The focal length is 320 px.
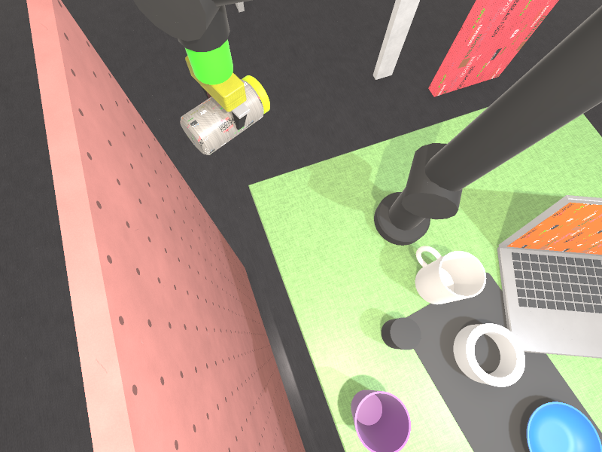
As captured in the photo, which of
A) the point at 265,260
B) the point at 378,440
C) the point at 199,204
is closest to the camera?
the point at 378,440

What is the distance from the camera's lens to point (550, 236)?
2.033 ft

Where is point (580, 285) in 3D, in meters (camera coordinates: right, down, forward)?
(0.573, 0.123, 0.656)

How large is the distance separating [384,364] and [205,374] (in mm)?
395

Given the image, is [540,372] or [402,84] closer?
[540,372]

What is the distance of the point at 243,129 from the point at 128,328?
0.423 metres

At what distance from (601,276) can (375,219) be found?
1.567 feet

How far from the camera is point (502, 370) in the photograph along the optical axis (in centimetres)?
59.4

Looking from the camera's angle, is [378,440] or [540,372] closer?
[378,440]

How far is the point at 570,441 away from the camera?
1.875ft

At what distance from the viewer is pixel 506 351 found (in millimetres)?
601

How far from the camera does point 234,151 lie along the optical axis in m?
1.627

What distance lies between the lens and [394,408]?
530 mm

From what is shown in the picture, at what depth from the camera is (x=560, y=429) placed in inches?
22.73

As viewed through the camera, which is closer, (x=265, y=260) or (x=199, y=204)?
(x=199, y=204)

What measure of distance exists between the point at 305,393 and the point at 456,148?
1159 millimetres

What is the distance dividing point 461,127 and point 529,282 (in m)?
0.392

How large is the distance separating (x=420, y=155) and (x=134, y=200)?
0.426 m

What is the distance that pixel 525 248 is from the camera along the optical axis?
671mm

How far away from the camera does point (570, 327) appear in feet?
2.062

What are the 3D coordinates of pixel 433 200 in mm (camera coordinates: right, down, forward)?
(204, -40, 492)

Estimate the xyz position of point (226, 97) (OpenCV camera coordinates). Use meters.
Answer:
(-0.106, -0.181, 0.451)

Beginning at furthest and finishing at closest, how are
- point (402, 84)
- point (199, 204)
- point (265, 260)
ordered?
point (402, 84), point (265, 260), point (199, 204)
